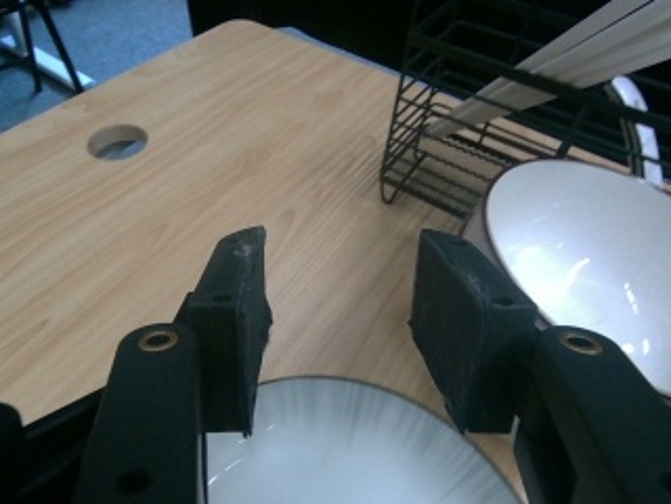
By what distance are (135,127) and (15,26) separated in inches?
62.30

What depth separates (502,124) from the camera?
0.43 metres

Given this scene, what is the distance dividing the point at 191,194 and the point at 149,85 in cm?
16.4

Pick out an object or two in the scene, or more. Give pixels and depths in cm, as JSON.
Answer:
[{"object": "bowl", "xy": [621, 274], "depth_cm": 21.2}, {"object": "plate", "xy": [349, 446], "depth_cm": 21.6}]

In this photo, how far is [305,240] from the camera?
0.32 meters

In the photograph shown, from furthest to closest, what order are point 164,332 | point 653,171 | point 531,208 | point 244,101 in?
point 244,101, point 653,171, point 531,208, point 164,332

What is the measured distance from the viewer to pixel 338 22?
1327 mm

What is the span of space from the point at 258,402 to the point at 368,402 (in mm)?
51

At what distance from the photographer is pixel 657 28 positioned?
0.18m

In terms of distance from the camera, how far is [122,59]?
1.59 meters

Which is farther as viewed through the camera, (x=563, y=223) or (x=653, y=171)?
(x=653, y=171)

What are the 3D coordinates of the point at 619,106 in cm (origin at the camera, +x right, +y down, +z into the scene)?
(13.1, -6.7, 22.0)

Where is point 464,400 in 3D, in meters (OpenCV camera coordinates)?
(0.023, 0.026, 0.082)

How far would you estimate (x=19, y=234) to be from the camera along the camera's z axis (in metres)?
0.30

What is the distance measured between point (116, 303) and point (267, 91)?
10.20 inches

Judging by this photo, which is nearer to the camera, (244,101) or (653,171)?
(653,171)

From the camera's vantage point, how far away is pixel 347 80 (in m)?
0.46

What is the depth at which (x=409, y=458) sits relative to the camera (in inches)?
8.34
